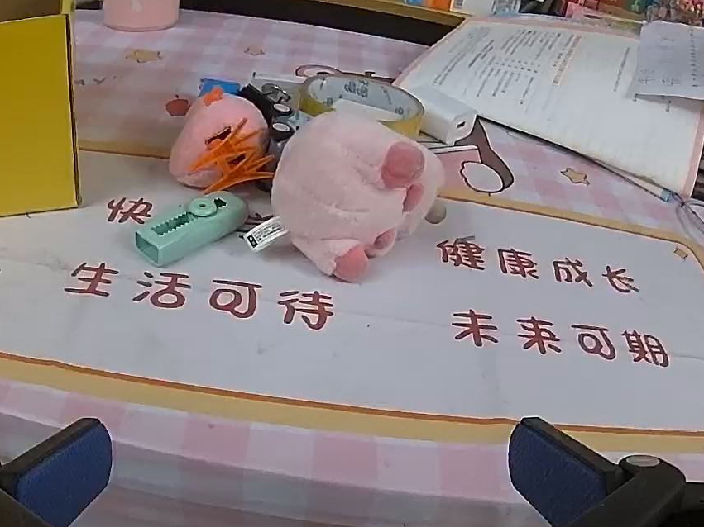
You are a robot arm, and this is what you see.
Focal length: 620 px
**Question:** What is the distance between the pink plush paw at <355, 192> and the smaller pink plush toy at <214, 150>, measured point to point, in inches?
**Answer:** 4.0 inches

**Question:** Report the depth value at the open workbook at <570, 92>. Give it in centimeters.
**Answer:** 52.1 centimeters

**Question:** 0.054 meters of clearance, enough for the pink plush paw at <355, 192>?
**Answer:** No

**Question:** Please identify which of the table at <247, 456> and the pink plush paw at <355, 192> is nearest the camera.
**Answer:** The table

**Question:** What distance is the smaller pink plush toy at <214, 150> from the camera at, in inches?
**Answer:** 14.1 inches

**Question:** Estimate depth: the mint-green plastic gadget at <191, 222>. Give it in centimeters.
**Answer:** 33.3 centimeters

